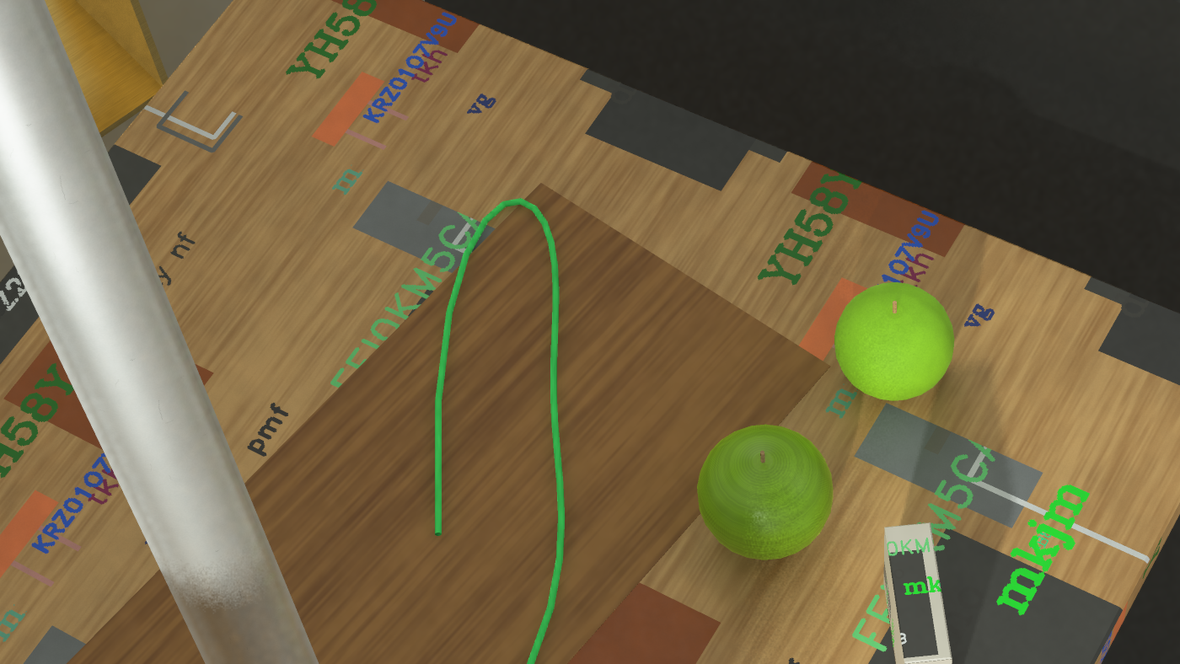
Q: Which lies at the greater depth: the spot at pixel (323, 639) or the spot at pixel (500, 67)? Use a full sentence.
A: For the spot at pixel (323, 639) versus the spot at pixel (500, 67), the deeper object is the spot at pixel (500, 67).
Q: What's the camera depth reading for the spot at pixel (917, 582)? Use a full sentence.
A: The distance between the lens and the spot at pixel (917, 582) is 4.5ft.
Q: What is the distance between the spot at pixel (160, 227) and the spot at pixel (500, 67), measured point to point? Use a full sentence.
A: The direct distance between the spot at pixel (160, 227) and the spot at pixel (500, 67) works out to 0.8ft.
Q: What's the camera depth reading for the spot at pixel (160, 227)? Use a full sentence.
A: In this image, the depth of the spot at pixel (160, 227) is roughly 5.4ft.
Q: distance camera the spot at pixel (863, 372)
Use a full sentence.
A: The spot at pixel (863, 372) has a depth from the camera of 4.9ft.
Q: Range to the spot at pixel (706, 1)? Use a full sentence.
A: Measured from the camera, the spot at pixel (706, 1) is 6.0ft away.
Q: The spot at pixel (1110, 37) — depth? Use a full sentence.
A: The range from the camera to the spot at pixel (1110, 37) is 5.3ft.
